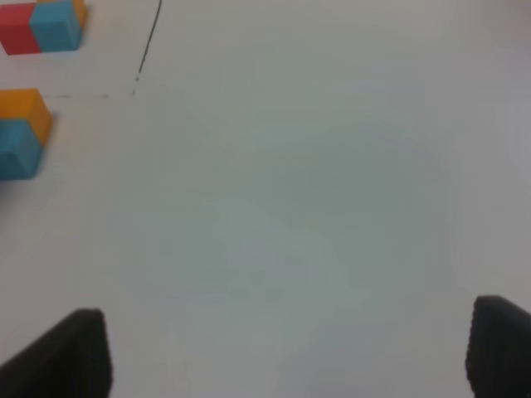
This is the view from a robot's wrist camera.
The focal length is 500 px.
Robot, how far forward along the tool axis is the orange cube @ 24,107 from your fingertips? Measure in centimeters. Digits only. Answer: 32.7
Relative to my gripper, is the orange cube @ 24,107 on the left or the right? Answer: left
